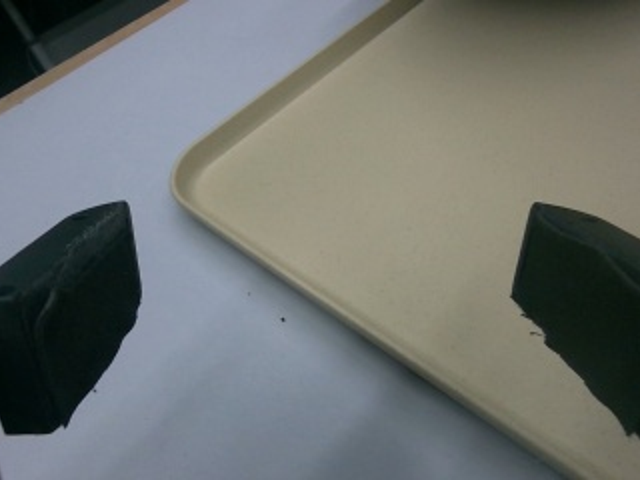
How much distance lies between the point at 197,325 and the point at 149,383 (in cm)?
2.7

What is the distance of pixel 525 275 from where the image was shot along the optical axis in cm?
9.3

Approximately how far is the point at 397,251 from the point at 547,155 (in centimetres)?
8.0

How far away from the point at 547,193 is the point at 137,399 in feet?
0.573

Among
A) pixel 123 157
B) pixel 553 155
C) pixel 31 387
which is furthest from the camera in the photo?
pixel 123 157

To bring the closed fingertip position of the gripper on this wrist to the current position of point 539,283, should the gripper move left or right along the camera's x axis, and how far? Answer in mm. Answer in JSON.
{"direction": "right", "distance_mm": 40}

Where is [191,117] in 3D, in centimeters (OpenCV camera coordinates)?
(-8.4, -8.0, 27.7)

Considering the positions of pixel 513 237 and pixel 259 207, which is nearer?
pixel 513 237

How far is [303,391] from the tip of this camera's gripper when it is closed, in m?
0.057

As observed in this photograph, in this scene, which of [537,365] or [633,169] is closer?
[537,365]

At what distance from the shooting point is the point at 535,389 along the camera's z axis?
0.129 m

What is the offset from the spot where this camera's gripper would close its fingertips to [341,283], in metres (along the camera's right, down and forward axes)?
(0.004, 0.014, 0.055)

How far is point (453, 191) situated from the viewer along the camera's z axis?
0.186 m

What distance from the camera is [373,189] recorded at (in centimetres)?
19.6

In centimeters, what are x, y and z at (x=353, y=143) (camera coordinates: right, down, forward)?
(1.6, -4.9, 22.0)

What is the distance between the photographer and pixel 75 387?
68 millimetres

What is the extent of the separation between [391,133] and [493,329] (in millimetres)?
114

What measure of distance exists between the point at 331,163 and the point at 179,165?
0.077m

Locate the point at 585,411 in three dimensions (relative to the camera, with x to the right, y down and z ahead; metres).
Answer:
(0.073, 0.047, 0.123)

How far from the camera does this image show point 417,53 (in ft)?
0.869

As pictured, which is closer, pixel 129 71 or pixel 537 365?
pixel 537 365

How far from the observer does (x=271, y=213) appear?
0.198 meters

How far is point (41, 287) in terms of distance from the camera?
0.062 metres

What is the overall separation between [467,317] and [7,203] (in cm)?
26.8

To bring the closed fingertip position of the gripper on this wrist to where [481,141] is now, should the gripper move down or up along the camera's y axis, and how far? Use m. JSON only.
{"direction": "up", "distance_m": 0.048}

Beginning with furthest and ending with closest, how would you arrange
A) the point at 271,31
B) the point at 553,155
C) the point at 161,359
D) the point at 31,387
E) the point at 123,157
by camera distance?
the point at 271,31
the point at 123,157
the point at 553,155
the point at 161,359
the point at 31,387

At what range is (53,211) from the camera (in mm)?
239
